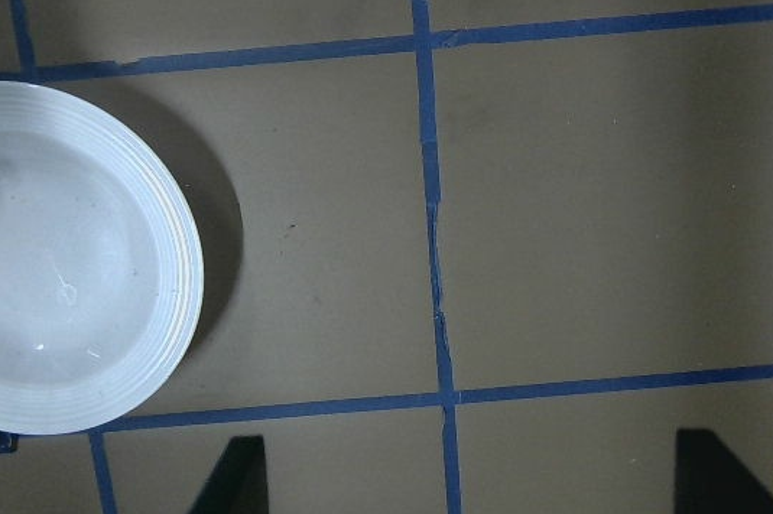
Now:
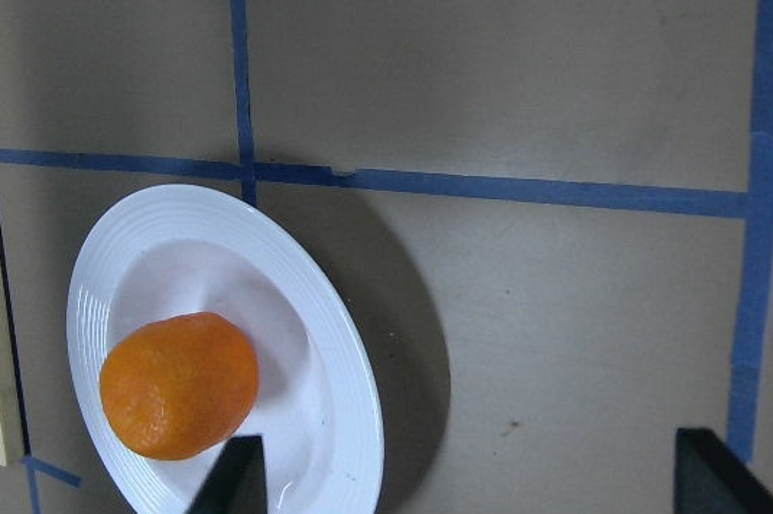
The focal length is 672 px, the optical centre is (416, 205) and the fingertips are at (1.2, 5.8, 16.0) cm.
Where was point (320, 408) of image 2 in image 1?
[129, 262]
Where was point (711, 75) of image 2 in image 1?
out of view
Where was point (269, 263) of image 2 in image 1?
[79, 135]
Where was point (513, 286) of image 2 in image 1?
[277, 125]
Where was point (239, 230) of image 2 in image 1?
[45, 112]
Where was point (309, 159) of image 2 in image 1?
[94, 56]
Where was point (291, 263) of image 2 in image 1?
[99, 129]
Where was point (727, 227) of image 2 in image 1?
[406, 58]
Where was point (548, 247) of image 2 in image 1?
[297, 92]
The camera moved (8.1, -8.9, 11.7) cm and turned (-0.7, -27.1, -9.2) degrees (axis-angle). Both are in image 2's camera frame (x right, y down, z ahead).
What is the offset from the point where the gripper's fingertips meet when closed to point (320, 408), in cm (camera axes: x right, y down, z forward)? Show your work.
In image 1: (129, 262)
Lens distortion: small
Without the rotation = (129, 262) rotated by (0.7, 27.1, 9.2) degrees = (457, 231)
Shift in y = 231 - 408 = -177 px
Pixels from centre = 231 - 205 = 26 px
Depth = (focal length * move down - pixels from centre * move ahead) / shift = (672 * (-8.9) - 26 * 11.7) / (-177) = (-5980.8 - 304.2) / (-177) = -6285 / (-177) = 35.5 cm
Right of the camera = (x - centre x) * depth / focal length = (320 - 416) * 35.5 / 672 = -5.1 cm
Down from the camera = (y - centre y) * depth / focal length = (408 - 205) * 35.5 / 672 = 10.7 cm
From the fingertips = (right, down, depth) - fingertips = (-5.1, 10.7, 35.5) - (1.2, 5.8, 16.0) = (-6.3, 4.9, 19.5) cm
Between the fingers? no
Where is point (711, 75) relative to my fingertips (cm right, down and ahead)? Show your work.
In image 1: out of view, so can't triangulate
Estimated depth: about 24.7 cm
Right of the camera = (x - centre x) * depth / focal length = (711 - 416) * 24.7 / 672 = 10.8 cm
Down from the camera = (y - centre y) * depth / focal length = (75 - 205) * 24.7 / 672 = -4.8 cm
From the fingertips = (right, down, depth) - fingertips = (10.8, -4.8, 24.7) - (1.2, 5.8, 16.0) = (9.6, -10.6, 8.7) cm
Between the fingers? no
